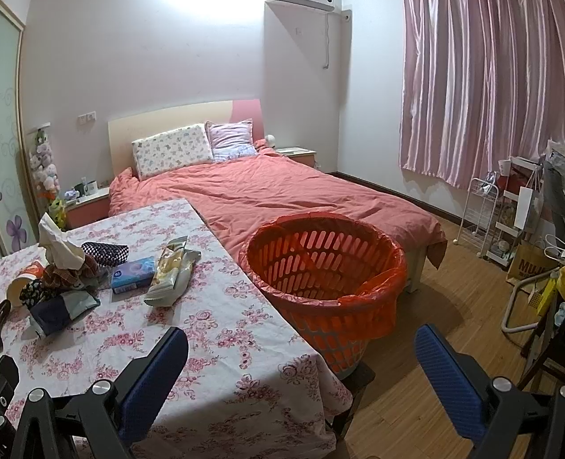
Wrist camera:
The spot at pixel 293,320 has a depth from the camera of 35.0 centimetres.
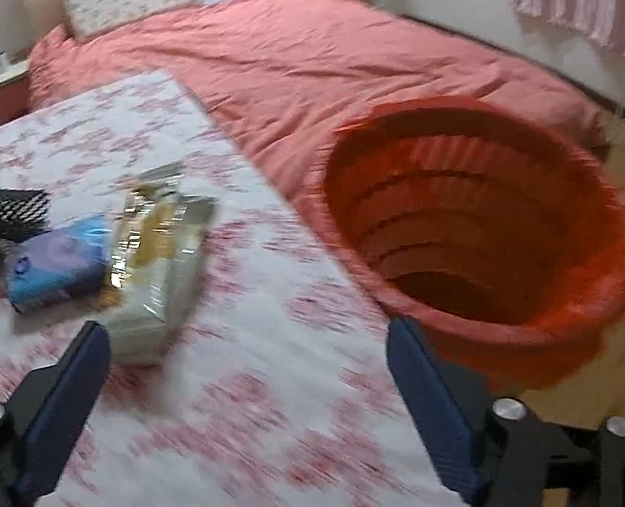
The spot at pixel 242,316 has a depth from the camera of 22.6 centimetres.
